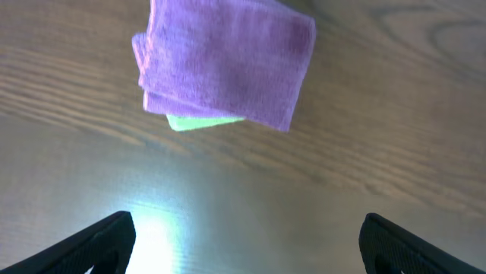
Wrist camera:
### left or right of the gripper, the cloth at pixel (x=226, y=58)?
Left.

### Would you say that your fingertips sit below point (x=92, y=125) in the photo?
Yes.

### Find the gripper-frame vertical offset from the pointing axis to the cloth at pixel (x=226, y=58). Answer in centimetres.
The gripper should go 3.3 centimetres up.

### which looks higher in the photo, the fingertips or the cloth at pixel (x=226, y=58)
The cloth at pixel (x=226, y=58) is higher in the photo.

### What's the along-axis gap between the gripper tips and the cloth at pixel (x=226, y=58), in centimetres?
19.6 centimetres more.

